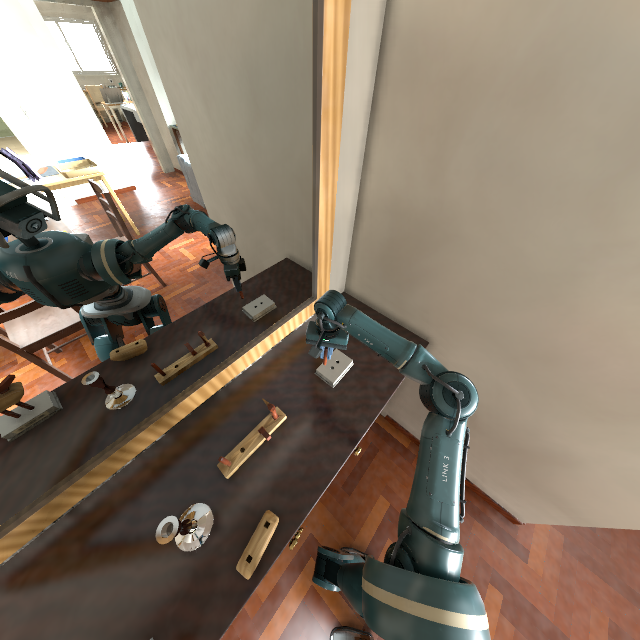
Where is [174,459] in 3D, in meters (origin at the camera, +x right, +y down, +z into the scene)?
(-0.420, 0.403, 0.651)

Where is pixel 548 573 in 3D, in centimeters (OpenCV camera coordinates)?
(117.1, 129.9, 115.5)

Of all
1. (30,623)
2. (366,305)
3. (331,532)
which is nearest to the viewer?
(30,623)

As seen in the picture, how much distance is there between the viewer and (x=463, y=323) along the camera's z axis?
0.80 metres

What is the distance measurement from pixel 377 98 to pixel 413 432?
165.5 cm

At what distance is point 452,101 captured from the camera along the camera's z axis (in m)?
0.51

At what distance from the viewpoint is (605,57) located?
36.6 cm

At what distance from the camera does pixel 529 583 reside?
3.711 feet

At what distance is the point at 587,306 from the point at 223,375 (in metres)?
0.99

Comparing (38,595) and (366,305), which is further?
(366,305)

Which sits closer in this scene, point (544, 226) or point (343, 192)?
point (544, 226)

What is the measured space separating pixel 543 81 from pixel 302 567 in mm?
1916

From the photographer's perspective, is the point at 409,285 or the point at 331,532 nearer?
the point at 409,285

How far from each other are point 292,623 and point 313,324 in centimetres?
144.8

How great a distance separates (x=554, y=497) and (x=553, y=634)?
0.68 metres

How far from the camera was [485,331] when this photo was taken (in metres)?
0.76

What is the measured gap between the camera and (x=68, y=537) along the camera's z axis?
1.781 ft

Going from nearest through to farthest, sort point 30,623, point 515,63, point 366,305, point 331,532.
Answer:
1. point 515,63
2. point 30,623
3. point 366,305
4. point 331,532

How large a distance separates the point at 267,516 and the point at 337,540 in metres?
1.00

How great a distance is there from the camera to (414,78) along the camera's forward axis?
0.53 m

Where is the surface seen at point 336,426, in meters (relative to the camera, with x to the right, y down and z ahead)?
(0.053, 0.341, 0.721)

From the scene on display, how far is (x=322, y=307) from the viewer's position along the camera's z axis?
49.5 centimetres

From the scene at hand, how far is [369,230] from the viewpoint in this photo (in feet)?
2.77
